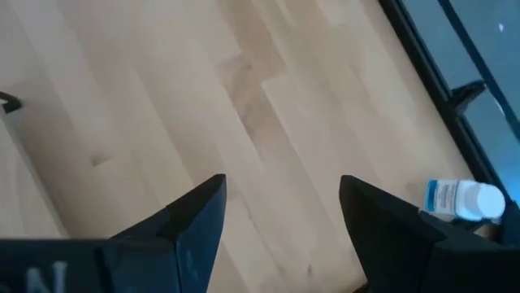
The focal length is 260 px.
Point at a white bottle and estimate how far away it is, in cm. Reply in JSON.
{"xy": [468, 199], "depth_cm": 32.8}
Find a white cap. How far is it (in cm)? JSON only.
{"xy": [484, 200], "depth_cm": 31.8}
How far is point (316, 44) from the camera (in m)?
0.391
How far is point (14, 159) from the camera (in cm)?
26.2
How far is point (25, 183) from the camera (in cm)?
26.2
